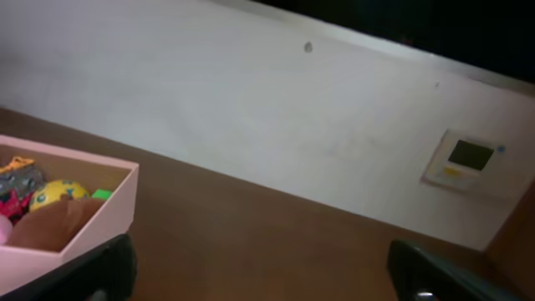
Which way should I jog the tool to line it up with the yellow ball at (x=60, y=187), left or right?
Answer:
Left
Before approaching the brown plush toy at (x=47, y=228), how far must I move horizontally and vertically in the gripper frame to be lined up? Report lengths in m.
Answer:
Left 0.234m, down 0.125m
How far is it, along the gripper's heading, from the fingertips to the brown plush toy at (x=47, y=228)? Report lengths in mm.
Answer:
About 153mm
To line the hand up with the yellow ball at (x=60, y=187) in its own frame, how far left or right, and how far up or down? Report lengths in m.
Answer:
Left 0.274m, down 0.124m
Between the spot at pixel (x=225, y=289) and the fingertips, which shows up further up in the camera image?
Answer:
The fingertips
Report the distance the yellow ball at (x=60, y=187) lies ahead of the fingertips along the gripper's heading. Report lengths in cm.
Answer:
About 23.1cm
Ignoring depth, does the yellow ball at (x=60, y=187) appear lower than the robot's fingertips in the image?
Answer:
No
